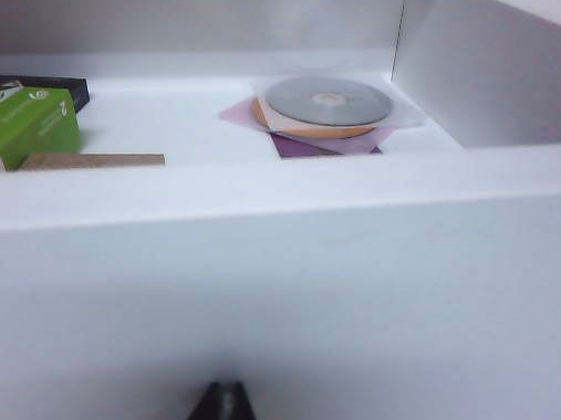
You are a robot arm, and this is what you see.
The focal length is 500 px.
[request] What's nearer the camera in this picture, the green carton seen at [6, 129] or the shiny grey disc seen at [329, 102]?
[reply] green carton
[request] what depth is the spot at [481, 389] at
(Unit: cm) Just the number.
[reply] 11.8
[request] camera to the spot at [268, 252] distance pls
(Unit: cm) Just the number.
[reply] 8.6
